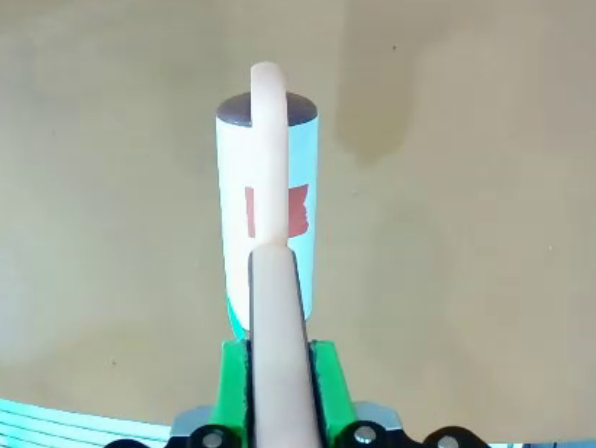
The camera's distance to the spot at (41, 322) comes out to fifty centimetres.
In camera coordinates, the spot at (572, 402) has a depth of thirty-nine centimetres.
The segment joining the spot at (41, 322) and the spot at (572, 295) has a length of fifty centimetres.
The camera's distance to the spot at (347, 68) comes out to thirty-four centimetres.
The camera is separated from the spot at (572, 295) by thirty-six centimetres.
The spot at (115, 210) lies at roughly forty-three centimetres from the camera.
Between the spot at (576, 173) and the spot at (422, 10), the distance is fifteen centimetres.
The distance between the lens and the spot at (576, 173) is thirty-two centimetres.
